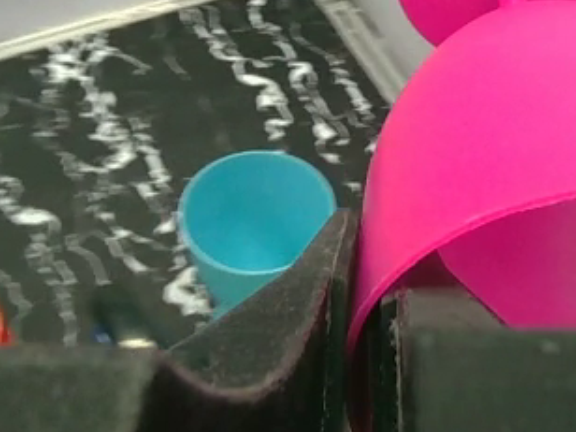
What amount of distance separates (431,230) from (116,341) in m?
0.450

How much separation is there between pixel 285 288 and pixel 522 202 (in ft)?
0.110

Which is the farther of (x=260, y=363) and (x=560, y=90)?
(x=560, y=90)

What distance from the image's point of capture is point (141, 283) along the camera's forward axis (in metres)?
0.582

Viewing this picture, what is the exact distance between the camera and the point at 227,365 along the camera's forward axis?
7.5 centimetres

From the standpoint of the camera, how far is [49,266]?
0.589 meters

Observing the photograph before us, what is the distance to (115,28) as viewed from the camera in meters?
0.718

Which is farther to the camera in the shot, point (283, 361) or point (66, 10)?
point (66, 10)

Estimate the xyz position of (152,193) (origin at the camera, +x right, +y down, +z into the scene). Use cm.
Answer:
(-10.8, -2.0, 62.3)

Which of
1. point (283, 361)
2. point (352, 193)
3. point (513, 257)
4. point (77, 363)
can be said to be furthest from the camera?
point (352, 193)

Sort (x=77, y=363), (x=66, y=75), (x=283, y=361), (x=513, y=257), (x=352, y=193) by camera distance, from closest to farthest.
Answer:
1. (x=77, y=363)
2. (x=283, y=361)
3. (x=513, y=257)
4. (x=352, y=193)
5. (x=66, y=75)

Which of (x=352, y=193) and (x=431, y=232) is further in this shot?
(x=352, y=193)

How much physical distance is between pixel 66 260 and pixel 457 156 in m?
0.523

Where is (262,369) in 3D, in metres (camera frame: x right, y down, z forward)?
(-0.002, 0.014, 0.072)

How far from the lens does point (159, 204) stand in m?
0.617

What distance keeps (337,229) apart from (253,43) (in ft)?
2.006

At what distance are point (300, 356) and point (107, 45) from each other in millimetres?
676

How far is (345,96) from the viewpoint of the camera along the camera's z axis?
68.1 centimetres

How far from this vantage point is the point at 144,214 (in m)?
0.612

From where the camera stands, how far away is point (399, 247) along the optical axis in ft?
0.335

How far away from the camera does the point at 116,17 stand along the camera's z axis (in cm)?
72.6

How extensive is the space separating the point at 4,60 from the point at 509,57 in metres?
0.652

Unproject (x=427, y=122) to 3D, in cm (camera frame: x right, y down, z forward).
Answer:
(2.3, -1.5, 11.9)
